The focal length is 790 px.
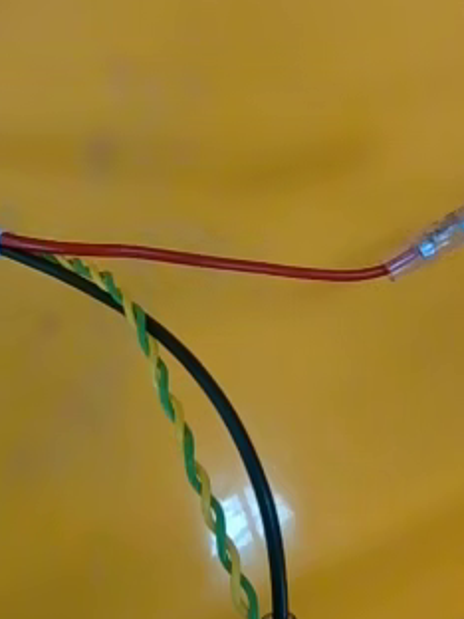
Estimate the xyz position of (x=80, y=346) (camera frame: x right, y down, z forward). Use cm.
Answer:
(-3.2, 0.8, 16.9)

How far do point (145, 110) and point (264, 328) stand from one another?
0.052 meters

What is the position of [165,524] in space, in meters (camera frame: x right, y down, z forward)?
(-0.016, 0.052, 0.191)

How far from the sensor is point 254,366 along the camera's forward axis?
0.564 ft

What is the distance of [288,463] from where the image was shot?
184 mm

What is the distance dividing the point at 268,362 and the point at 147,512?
0.050 metres

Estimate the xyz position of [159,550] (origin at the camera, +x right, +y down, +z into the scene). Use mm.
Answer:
(-18, 59, 195)

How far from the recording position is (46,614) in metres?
0.204

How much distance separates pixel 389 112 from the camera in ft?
0.485

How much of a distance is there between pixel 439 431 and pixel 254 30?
99mm

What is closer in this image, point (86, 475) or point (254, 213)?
point (254, 213)

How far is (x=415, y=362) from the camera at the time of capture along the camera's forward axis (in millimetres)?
172

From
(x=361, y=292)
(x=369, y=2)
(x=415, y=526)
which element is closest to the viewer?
(x=369, y=2)

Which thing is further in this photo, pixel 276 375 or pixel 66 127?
pixel 276 375

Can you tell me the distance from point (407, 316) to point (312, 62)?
0.189 feet

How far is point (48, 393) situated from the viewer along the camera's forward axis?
0.174m

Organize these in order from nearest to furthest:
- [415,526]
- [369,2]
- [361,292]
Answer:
1. [369,2]
2. [361,292]
3. [415,526]

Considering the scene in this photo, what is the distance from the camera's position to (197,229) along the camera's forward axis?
0.518 feet

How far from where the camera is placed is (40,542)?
0.194m

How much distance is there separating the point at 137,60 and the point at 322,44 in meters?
0.034

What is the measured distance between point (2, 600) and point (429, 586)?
10.9cm

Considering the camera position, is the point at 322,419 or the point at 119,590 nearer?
the point at 322,419

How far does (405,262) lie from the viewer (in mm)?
159
